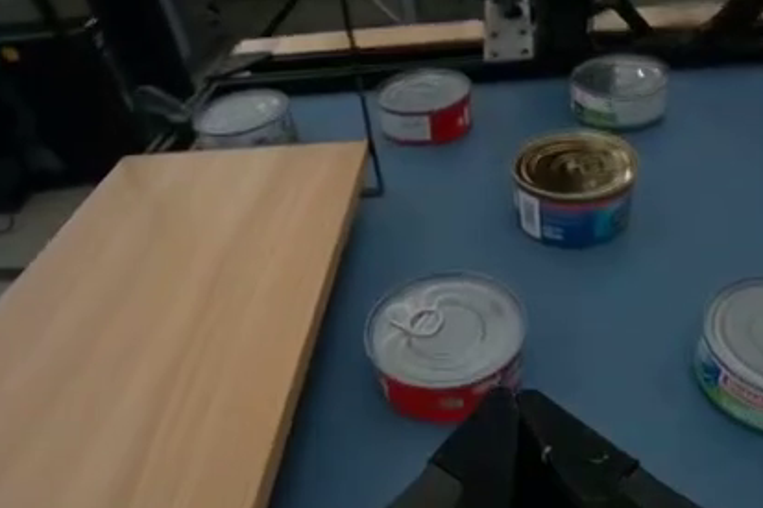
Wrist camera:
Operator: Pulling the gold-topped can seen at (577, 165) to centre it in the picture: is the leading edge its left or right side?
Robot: Left
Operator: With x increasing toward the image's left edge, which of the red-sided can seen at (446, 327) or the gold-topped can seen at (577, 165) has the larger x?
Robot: The red-sided can
